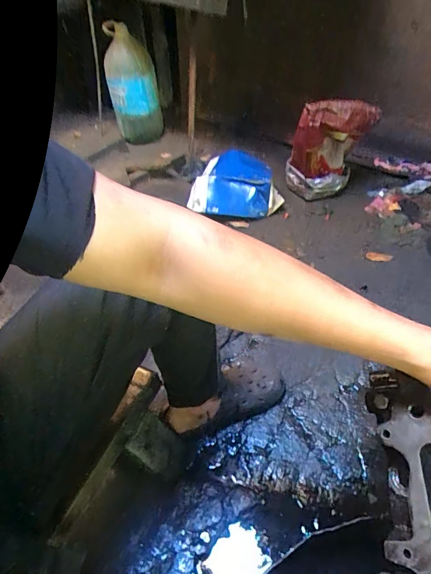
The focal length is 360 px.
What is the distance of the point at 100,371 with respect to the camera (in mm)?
454

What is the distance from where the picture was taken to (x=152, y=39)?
6.176 ft

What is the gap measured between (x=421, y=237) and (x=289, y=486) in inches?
33.26

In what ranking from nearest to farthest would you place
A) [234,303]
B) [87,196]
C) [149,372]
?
[87,196] → [234,303] → [149,372]

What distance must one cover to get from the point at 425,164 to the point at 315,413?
1038mm

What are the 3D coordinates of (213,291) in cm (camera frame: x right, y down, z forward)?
(-0.1, 0.4, 28.5)

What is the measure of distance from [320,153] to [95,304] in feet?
3.476

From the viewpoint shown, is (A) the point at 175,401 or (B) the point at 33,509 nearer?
(B) the point at 33,509

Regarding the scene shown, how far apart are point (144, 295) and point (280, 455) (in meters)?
0.581

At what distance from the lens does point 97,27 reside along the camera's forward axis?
1.632 metres

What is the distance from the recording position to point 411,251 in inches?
42.76

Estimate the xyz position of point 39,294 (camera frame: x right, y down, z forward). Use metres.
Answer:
(-0.205, 0.009, 0.421)

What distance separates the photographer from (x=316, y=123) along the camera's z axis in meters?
1.076

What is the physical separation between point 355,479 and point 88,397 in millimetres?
547

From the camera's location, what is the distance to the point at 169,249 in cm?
27.6

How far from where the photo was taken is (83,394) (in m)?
0.456

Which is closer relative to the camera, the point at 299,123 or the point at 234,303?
the point at 234,303

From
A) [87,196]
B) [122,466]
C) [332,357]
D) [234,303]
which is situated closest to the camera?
[87,196]

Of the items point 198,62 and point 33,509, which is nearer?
point 33,509

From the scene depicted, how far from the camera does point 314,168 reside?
4.118 ft

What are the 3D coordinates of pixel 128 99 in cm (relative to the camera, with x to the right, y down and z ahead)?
(-36.7, -79.7, 153.4)

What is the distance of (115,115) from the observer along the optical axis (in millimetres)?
1688

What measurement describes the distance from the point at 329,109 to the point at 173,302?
1.027 meters
